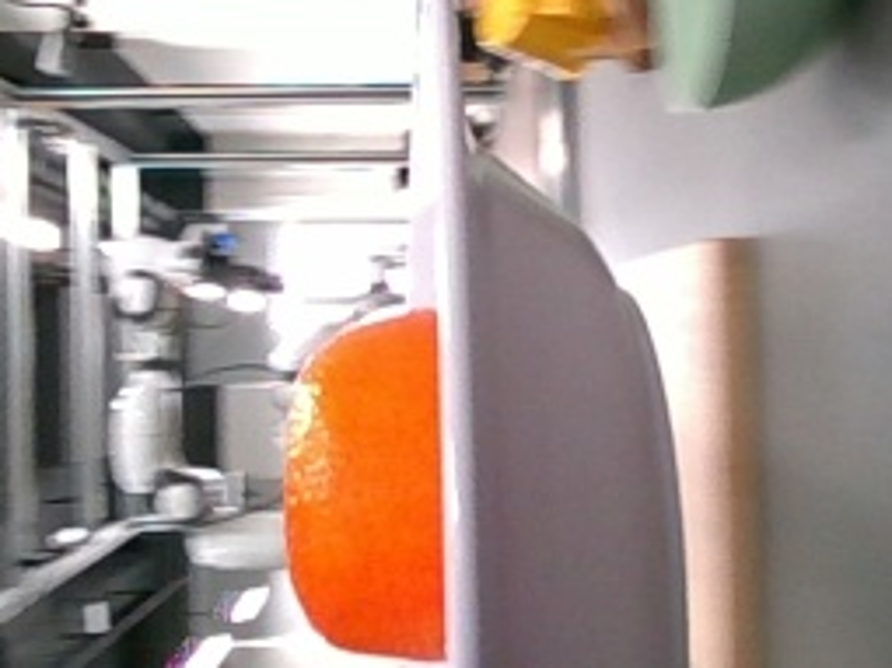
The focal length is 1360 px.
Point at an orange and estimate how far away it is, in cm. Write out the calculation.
Location: (369, 393)
Opposite edges: (359, 327), (365, 653)
Span in pixels = √((365 − 359)² + (653 − 327)²) = 326 px
Real span ≈ 5.6 cm
Depth = focal length × real span ÷ span in pixels = 1360 × 5.6 ÷ 326 = 23.4 cm
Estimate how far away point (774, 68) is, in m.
0.481
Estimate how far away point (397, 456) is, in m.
0.221
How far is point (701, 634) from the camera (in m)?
0.717
